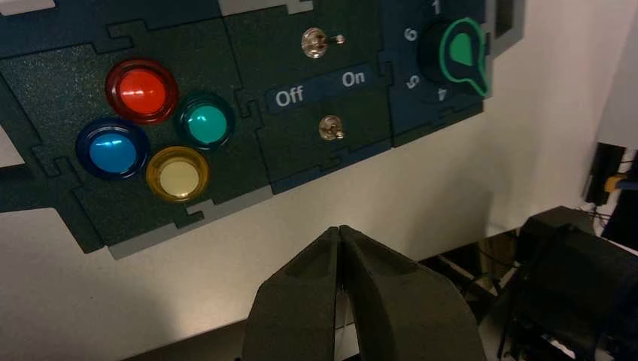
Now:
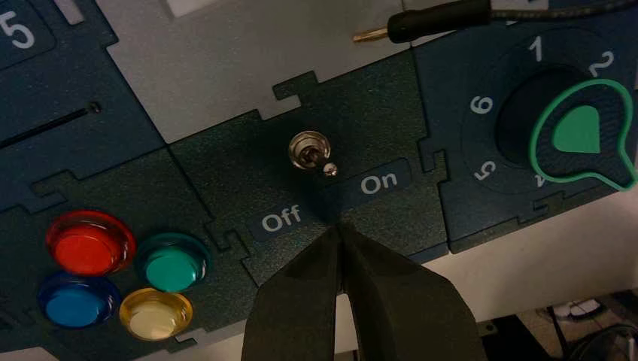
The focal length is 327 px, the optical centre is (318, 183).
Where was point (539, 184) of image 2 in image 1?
[441, 99]
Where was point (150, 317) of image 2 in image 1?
[178, 172]
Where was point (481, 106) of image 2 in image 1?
[410, 35]
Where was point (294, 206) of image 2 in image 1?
[299, 86]
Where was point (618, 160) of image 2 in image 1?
[479, 74]
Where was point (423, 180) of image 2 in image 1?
[379, 82]
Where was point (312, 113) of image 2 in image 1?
[319, 17]
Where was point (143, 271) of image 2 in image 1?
[180, 124]
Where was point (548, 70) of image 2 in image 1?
[441, 20]
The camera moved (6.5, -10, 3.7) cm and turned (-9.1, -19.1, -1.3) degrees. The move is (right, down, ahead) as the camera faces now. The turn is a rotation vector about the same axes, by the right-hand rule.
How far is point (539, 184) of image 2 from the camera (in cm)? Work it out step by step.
Same point in image 1: (441, 99)
Lens distortion: small
Corrected for the turn = (441, 99) rotated by (9.1, 19.1, 1.3) degrees = (608, 19)
Disparity in y = 19 - 184 = -165 px
Pixels from centre = 19 - 183 = -164 px
Depth = (focal length · move down - pixels from centre · move ahead) / disparity = (327 · (-10) - (-164) · 3.7) / (-165) = (-3270 - (-606.8)) / (-165) = -2663.2 / (-165) = 16.1 cm
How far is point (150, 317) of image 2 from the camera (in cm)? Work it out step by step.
Same point in image 1: (178, 172)
Lens distortion: small
Corrected for the turn = (178, 172) rotated by (9.1, 19.1, 1.3) degrees = (294, 120)
Disparity in y = 120 - 317 = -197 px
Pixels from centre = 120 - 183 = -63 px
Depth = (focal length · move down - pixels from centre · move ahead) / disparity = (327 · (-10) - (-63) · 3.7) / (-197) = (-3270 - (-233.1)) / (-197) = -3036.9 / (-197) = 15.4 cm
